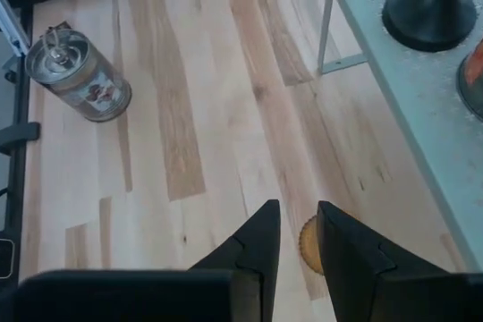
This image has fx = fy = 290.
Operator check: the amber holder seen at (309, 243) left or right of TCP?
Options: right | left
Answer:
right
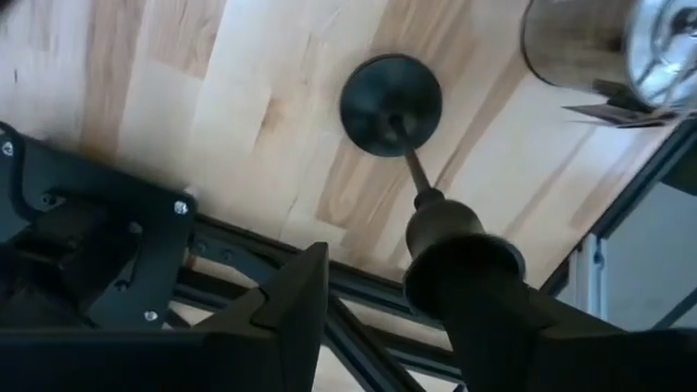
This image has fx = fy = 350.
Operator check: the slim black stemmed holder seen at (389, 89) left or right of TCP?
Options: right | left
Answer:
right
